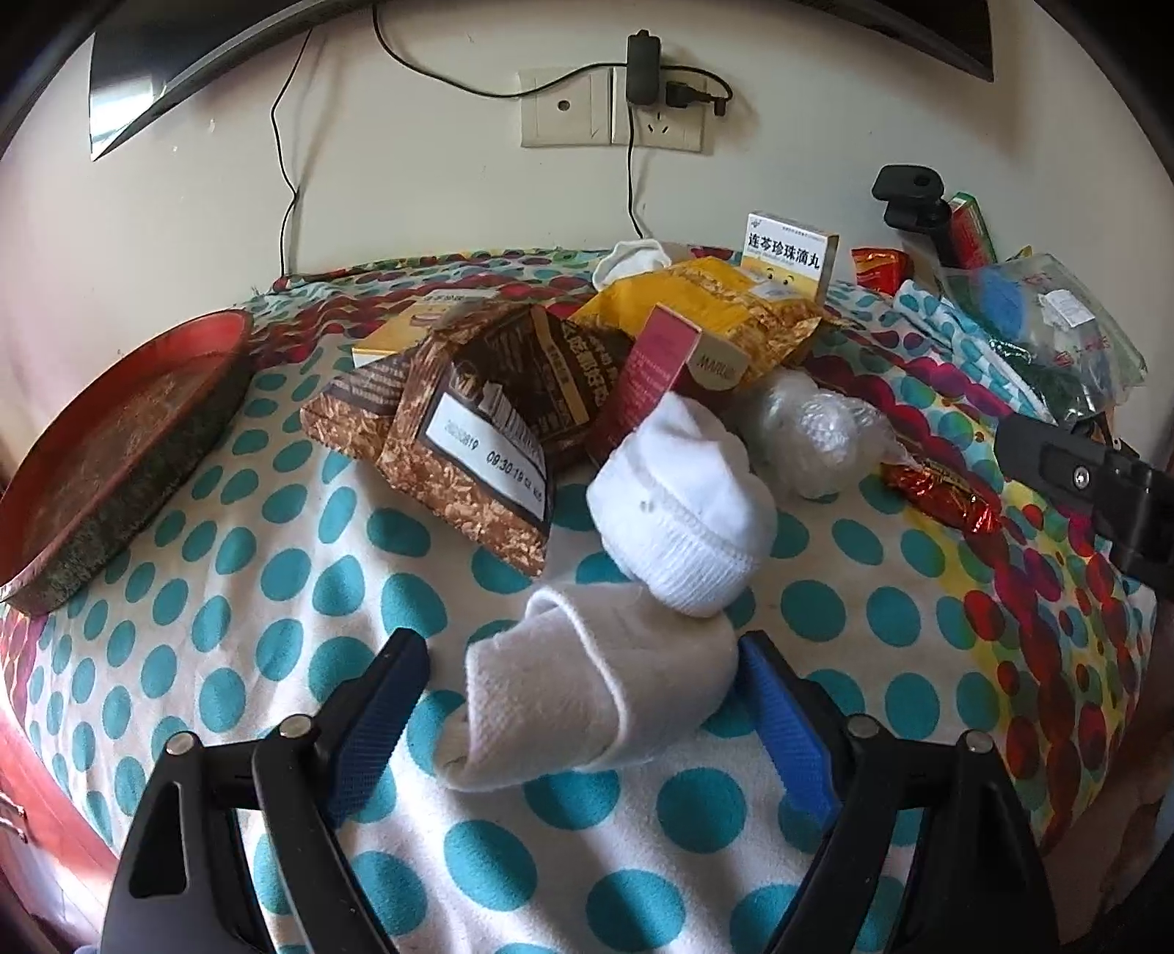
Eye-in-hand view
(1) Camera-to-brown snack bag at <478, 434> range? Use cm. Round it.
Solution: Maybe 13 cm.
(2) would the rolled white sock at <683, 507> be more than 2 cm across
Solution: yes
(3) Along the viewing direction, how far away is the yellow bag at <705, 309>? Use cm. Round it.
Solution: Its depth is about 19 cm.
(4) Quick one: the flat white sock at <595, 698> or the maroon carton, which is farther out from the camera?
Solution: Looks like the maroon carton.
